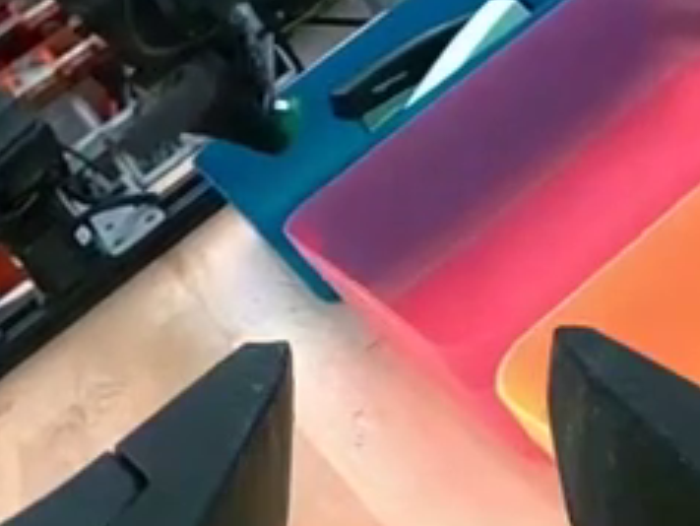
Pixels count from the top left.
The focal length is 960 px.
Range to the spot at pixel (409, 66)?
58.9 centimeters.
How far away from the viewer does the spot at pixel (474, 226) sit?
48.4 centimeters.
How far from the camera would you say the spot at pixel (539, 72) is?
48.0 centimeters.
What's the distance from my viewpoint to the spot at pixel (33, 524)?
6.3 centimeters.
